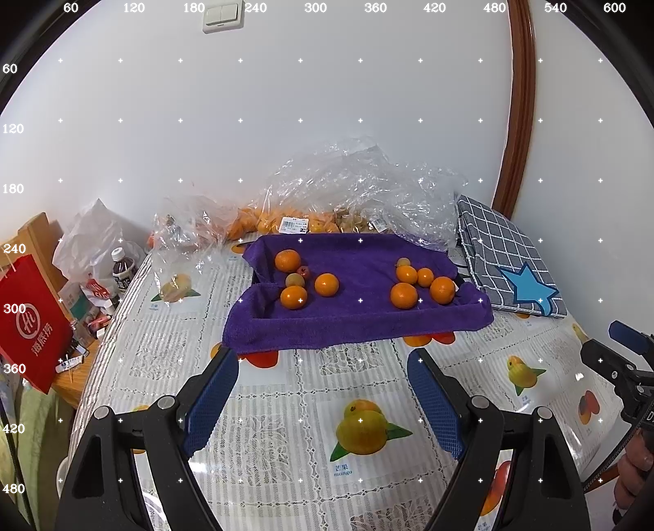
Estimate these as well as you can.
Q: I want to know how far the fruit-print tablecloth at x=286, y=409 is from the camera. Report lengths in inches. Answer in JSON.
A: {"result_in": 9.3}
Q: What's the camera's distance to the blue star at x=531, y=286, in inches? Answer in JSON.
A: {"result_in": 15.1}
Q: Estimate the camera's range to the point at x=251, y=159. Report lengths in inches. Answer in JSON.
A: {"result_in": 19.9}
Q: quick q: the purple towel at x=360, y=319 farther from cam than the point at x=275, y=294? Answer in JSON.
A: {"result": false}
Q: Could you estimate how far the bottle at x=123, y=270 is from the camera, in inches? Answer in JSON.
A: {"result_in": 15.7}
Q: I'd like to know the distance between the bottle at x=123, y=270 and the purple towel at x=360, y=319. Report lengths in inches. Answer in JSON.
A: {"result_in": 18.6}
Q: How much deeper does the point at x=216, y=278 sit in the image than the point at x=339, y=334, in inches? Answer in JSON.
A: {"result_in": 3.8}
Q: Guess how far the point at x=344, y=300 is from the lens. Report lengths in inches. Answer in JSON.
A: {"result_in": 14.3}
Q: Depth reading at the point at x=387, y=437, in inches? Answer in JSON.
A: {"result_in": 8.4}
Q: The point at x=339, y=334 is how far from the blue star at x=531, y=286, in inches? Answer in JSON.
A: {"result_in": 16.4}
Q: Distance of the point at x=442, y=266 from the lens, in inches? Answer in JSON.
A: {"result_in": 16.3}
